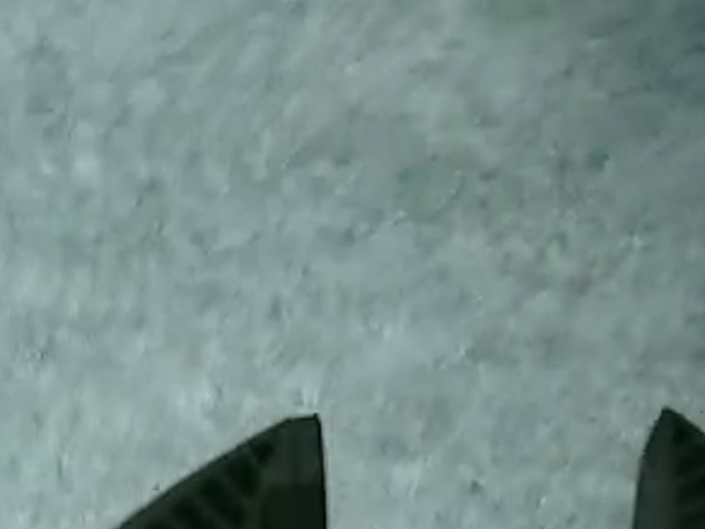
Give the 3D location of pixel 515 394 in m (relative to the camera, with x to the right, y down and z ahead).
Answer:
(0.035, 0.028, 0.235)

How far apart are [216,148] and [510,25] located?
69mm

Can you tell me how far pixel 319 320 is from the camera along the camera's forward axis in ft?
0.790

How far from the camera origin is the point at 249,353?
245 mm

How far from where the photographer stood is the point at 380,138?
0.764 feet

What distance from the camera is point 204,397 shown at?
24.8cm

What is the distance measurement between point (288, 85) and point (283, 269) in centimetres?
4.0

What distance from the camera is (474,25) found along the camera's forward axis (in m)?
0.226

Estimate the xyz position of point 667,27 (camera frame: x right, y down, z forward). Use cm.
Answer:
(6.4, -4.8, 21.9)

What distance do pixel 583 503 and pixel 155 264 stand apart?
0.355ft

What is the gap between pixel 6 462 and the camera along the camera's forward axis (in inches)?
10.20

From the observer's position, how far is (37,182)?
24.8 cm

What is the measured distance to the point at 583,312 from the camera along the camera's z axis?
23.0 centimetres

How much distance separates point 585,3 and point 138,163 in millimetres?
102

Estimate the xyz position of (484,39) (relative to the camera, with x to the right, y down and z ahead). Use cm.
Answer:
(2.7, -4.7, 22.6)

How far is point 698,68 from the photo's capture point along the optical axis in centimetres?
21.9

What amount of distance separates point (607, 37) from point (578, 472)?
0.304ft
